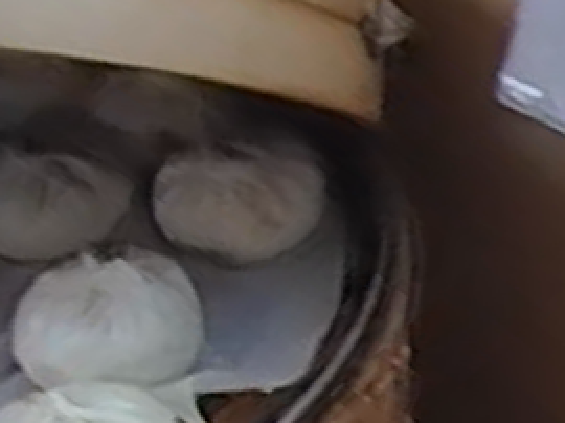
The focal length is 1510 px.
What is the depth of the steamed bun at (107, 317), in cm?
69.8
